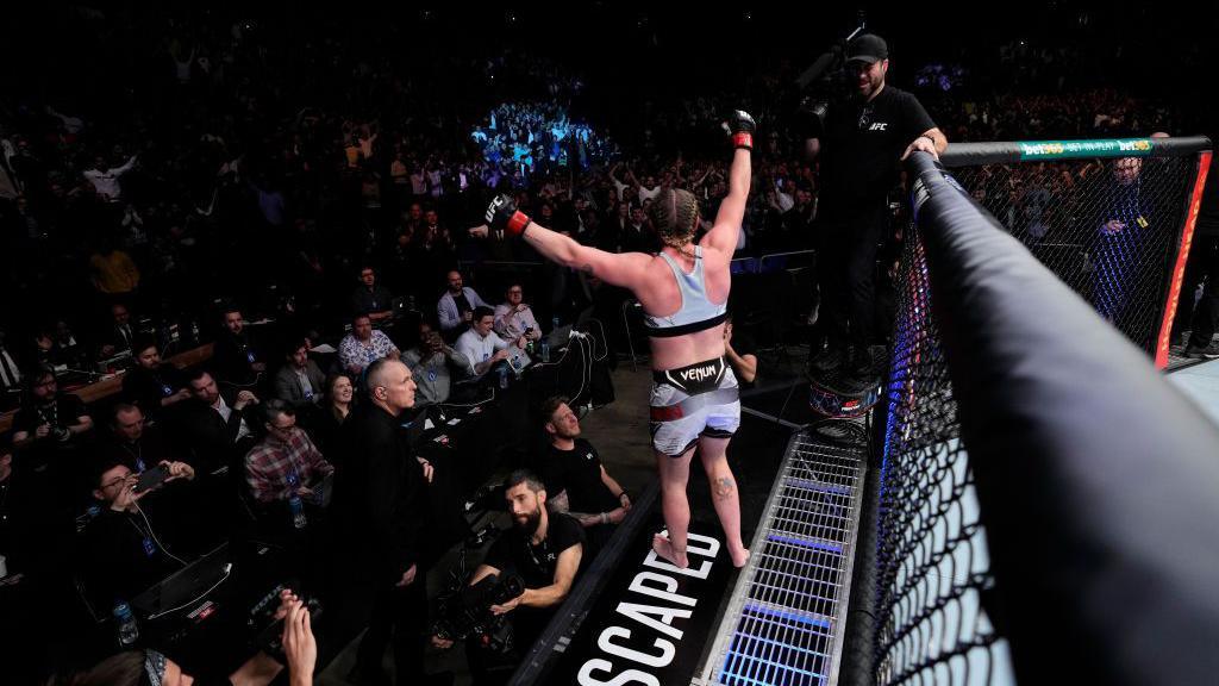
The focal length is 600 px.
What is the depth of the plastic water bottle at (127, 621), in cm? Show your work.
Endpoints: (120, 602), (130, 645)
True size ≈ 23.6 cm
Size in pixels = √((130 − 120)² + (645 − 602)²) = 44 px
Distance = focal length × true size ÷ size in pixels = 600 × 23.6 ÷ 44 = 321.8 cm
